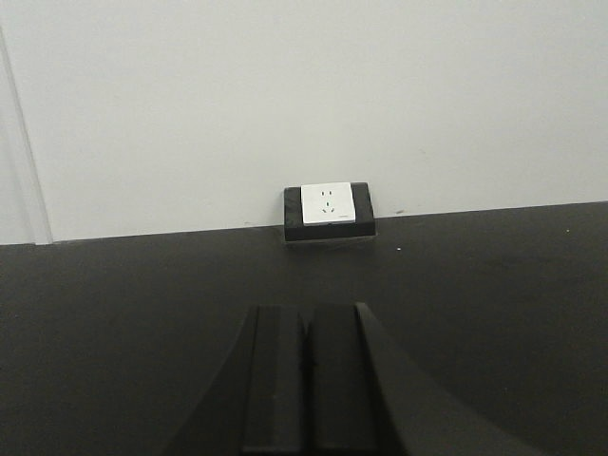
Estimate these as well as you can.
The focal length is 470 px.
**Question:** distance from camera to the point at <275, 204>, in inches?
**Answer:** about 33.0 in

**Question:** What is the distance between the camera and the point at <487, 384>, in inches?
**Answer:** about 15.6 in

**Question:** Depth of the point at <220, 363> from the viewer, in inches?
**Answer:** about 17.9 in

**Question:** Give the 3D distance separating the point at <359, 224> and the point at <252, 225>. Measure in inches.
**Answer:** about 8.2 in

**Question:** The point at <69, 384> or the point at <252, 225>, farther from camera?
**Answer:** the point at <252, 225>

**Question:** What's the distance to the point at <174, 227> from the camera position, in inches?
**Answer:** about 33.4 in

**Question:** Depth reading at the point at <359, 224>, in inches?
**Answer:** about 29.5 in

